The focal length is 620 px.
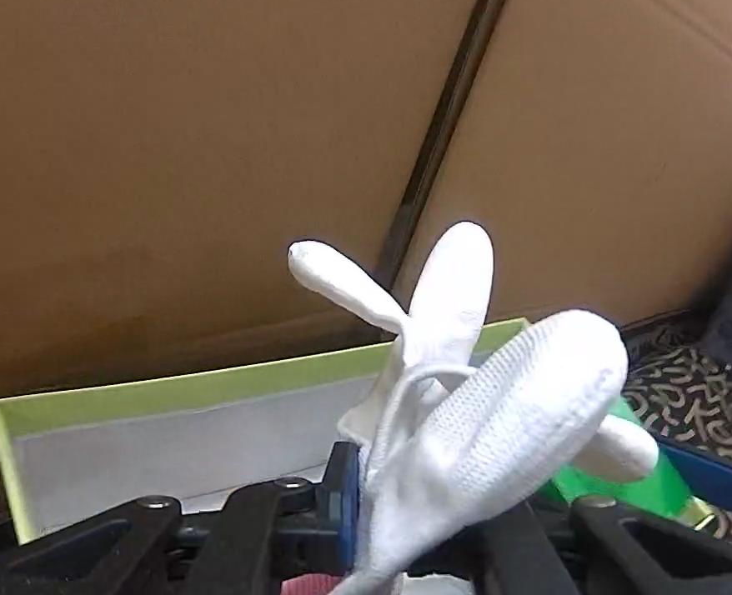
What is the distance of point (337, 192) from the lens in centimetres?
25.7

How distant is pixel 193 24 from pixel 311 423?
0.187 metres

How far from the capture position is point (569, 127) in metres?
0.314

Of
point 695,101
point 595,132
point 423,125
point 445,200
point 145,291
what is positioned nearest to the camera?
point 145,291

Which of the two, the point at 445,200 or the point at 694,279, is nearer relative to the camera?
the point at 445,200

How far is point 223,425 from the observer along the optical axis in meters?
0.259

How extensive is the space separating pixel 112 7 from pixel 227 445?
7.41 inches

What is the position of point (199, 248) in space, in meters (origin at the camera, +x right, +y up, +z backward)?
(-0.063, 0.019, -0.230)

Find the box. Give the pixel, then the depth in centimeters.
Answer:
(188,393), 23.9 centimeters

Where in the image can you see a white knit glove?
(480, 410)

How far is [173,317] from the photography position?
0.241 m

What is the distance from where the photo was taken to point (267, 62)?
0.199 meters

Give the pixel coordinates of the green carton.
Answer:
(634, 493)

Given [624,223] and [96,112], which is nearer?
[96,112]

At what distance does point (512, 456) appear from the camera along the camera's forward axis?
0.082m

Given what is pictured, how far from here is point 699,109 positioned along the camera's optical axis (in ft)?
1.281

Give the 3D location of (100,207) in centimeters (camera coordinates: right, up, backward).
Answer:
(-8.9, 3.0, -19.2)

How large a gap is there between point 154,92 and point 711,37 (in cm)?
36.0

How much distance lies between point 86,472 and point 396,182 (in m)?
0.184

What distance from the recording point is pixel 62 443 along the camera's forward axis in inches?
8.48
